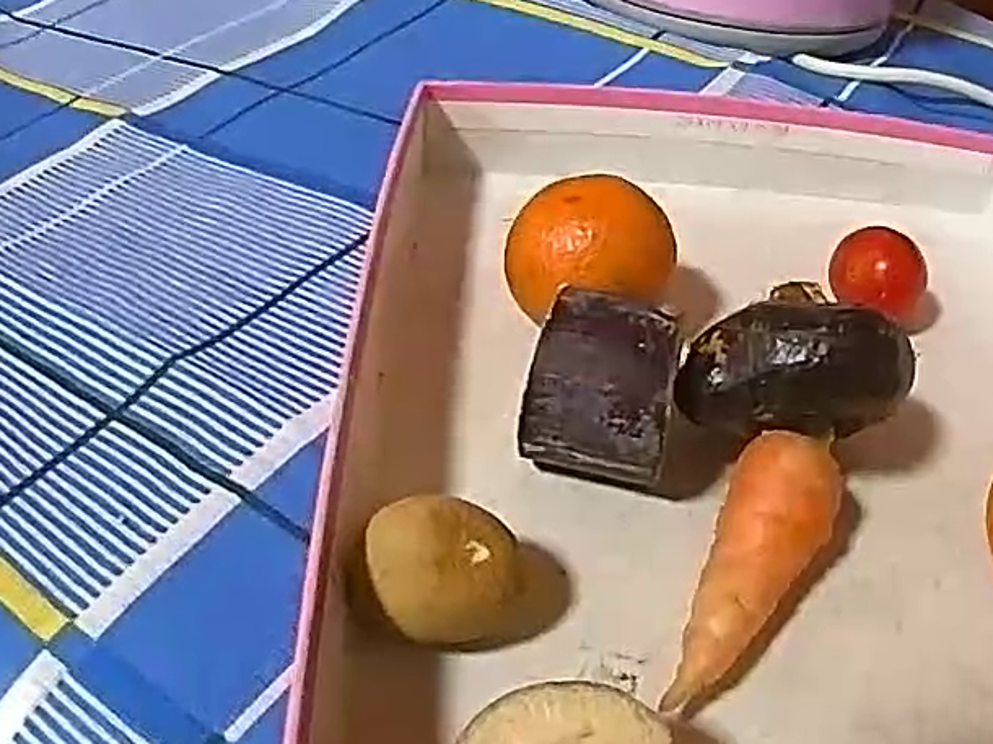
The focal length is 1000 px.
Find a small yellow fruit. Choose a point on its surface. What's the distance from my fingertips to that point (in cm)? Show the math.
Where the fingertips would meet: pixel (583, 738), depth ≈ 13.1 cm
Small yellow fruit: pixel (435, 560), depth ≈ 15.8 cm
Ahead = object depth - fingertip depth = 15.8 - 13.1 = 2.7 cm
Right of the fingertips ≈ -2.4 cm
Down from the fingertips ≈ -2.2 cm
Straight-line distance = √(ahead² + right² + down²) = √(2.7² + (-2.4)² + (-2.2)²) = 4.2 cm
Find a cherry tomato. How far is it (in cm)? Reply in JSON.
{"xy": [879, 266], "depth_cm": 23.8}
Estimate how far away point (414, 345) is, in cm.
22.2
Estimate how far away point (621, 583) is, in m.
0.186
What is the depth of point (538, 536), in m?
0.192
